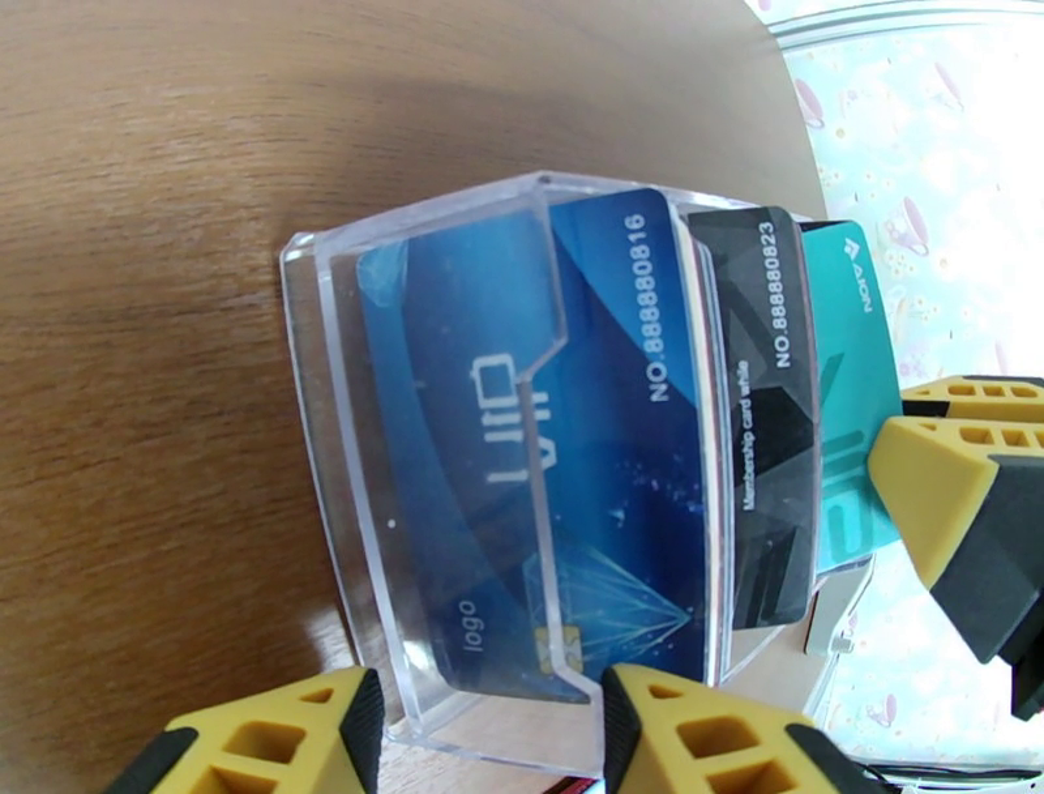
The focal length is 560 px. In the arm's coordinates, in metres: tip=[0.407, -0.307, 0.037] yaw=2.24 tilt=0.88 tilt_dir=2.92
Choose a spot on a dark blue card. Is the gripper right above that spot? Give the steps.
Dark blue card: at (516, 431)
Spot straight below the gripper: (511, 683)
Gap right in the picture ≈ -0.010 m
Gap up in the picture ≈ 0.045 m
Picture right, in the arm's axes = (cos(yaw), sin(yaw)) = (cos(2.24), sin(2.24)) = (-0.620, 0.784)
Picture up, in the arm's axes = (-sin(yaw), cos(yaw)) = (-0.784, -0.620)
Move = gap right × picture right + gap up × picture up = -0.010 × (-0.620, 0.784) + 0.045 × (-0.784, -0.620) = (-0.029, -0.036) m
Target = tip + move = (0.407, -0.307) + (-0.029, -0.036) = (0.378, -0.343) m
Distance to move = √((-0.029)² + (-0.036)²) = 0.046 m
Lined up (within 0.02 m)? 0.046 ≥ 0.02, so no
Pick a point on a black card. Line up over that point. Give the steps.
Black card: at (764, 431)
Spot straight below the gripper: (511, 683)
Gap right in the picture ≈ 0.027 m
Gap up in the picture ≈ 0.045 m
Picture right, in the arm's axes = (cos(yaw), sin(yaw)) = (cos(2.24), sin(2.24)) = (-0.620, 0.784)
Picture up, in the arm's axes = (-sin(yaw), cos(yaw)) = (-0.784, -0.620)
Move = gap right × picture right + gap up × picture up = 0.027 × (-0.620, 0.784) + 0.045 × (-0.784, -0.620) = (-0.052, -0.007) m
Target = tip + move = (0.407, -0.307) + (-0.052, -0.007) = (0.355, -0.314) m
Distance to move = √((-0.052)² + (-0.007)²) = 0.052 m
Lined up already (within 0.02 m)? 0.052 ≥ 0.02, so no
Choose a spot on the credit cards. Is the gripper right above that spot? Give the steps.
Credit cards: at (615, 393)
Spot straight below the gripper: (511, 683)
Gap right in the picture ≈ -0.004 m
Gap up in the picture ≈ 0.051 m
Picture right, in the arm's axes = (cos(yaw), sin(yaw)) = (cos(2.24), sin(2.24)) = (-0.620, 0.784)
Picture up, in the arm's axes = (-sin(yaw), cos(yaw)) = (-0.784, -0.620)
Move = gap right × picture right + gap up × picture up = -0.004 × (-0.620, 0.784) + 0.051 × (-0.784, -0.620) = (-0.038, -0.035) m
Target = tip + move = (0.407, -0.307) + (-0.038, -0.035) = (0.369, -0.342) m
Distance to move = √((-0.038)² + (-0.035)²) = 0.052 m
Lined up (within 0.02 m)? 0.052 ≥ 0.02, so no
